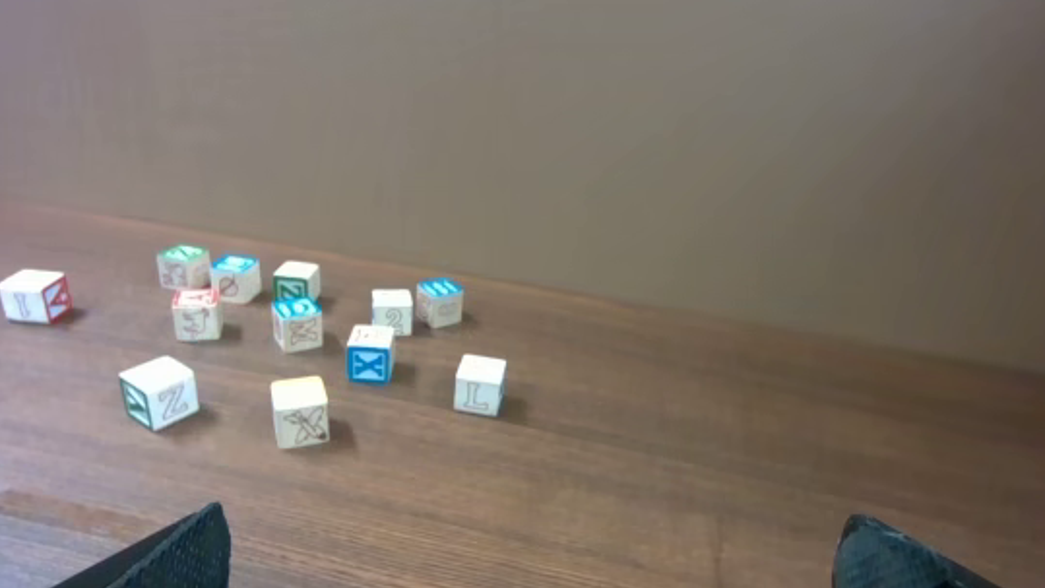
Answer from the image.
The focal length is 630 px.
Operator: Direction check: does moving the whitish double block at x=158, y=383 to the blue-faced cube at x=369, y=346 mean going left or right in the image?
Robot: right
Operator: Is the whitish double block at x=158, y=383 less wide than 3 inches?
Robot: Yes
